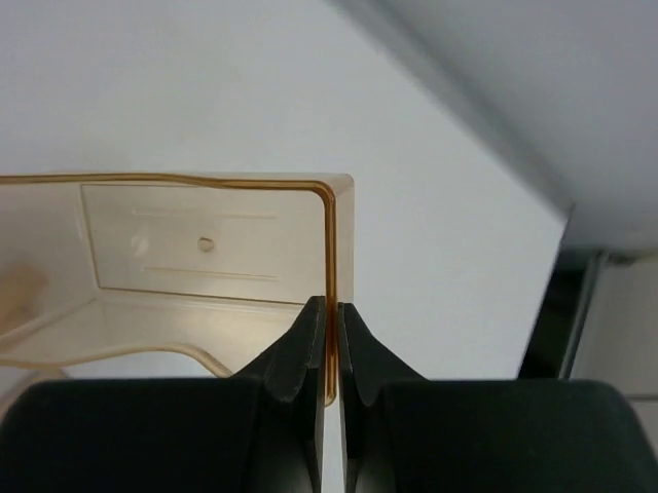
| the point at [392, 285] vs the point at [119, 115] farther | The point at [392, 285] |
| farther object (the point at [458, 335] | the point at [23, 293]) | The point at [458, 335] |
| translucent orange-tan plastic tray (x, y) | [206, 242] |
